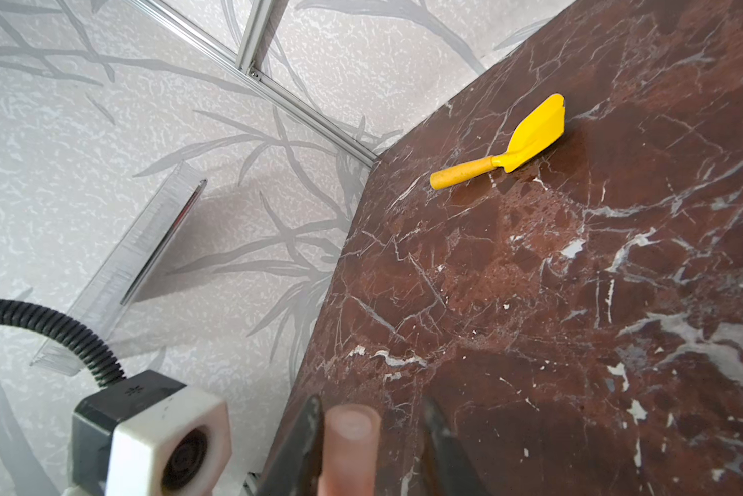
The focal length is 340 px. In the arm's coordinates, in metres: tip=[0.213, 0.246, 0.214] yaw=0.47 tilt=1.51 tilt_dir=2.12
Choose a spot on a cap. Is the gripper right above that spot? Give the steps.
Cap: pixel (348, 456)
Going straight down, the gripper lands at: (362, 411)
Offset right in the image ≈ -0.004 m
Offset up in the image ≈ -0.010 m
Image right, in the arm's axes = (cos(yaw), sin(yaw)) = (cos(0.47), sin(0.47)) = (0.892, 0.453)
Image up, in the arm's axes = (-sin(yaw), cos(yaw)) = (-0.453, 0.892)
Move = offset right · image right + offset up · image up = -0.004 · (0.892, 0.453) + (-0.010) · (-0.453, 0.892) = (0.001, -0.011) m
Target = tip + move = (0.213, 0.246) + (0.001, -0.011) = (0.214, 0.235) m
Distance to move = √(0.001² + (-0.011)²) = 0.011 m
Lined up (within 0.02 m)? 0.011 < 0.02, so yes
